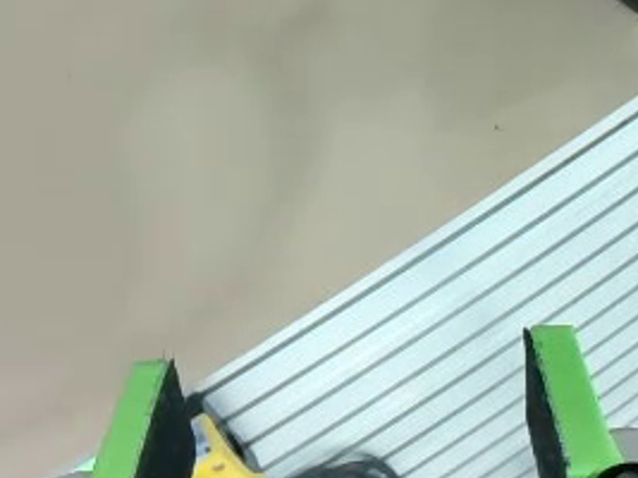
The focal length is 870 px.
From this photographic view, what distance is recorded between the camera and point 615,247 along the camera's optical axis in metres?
0.627

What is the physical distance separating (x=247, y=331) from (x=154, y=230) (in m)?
0.067

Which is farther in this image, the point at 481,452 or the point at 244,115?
the point at 481,452

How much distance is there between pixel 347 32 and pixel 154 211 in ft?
0.333

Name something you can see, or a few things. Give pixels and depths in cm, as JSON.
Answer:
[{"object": "aluminium rail", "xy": [534, 276], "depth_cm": 61.2}]

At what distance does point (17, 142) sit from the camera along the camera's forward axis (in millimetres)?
300

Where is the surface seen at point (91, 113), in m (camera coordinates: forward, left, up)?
(0.304, 0.082, 0.044)

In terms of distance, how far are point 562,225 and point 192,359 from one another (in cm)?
32.6

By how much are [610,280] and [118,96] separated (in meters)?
0.456

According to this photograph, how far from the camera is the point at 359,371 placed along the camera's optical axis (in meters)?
0.602

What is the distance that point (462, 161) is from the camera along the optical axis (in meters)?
0.369

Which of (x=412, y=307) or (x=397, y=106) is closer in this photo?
(x=397, y=106)

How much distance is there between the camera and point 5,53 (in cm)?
28.3

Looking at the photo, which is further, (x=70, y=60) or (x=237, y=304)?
(x=237, y=304)

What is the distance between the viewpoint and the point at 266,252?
359 mm

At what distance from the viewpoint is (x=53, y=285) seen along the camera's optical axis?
1.097 ft

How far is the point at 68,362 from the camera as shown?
0.354 metres

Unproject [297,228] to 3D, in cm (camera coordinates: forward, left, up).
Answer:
(35.8, 0.9, 0.4)
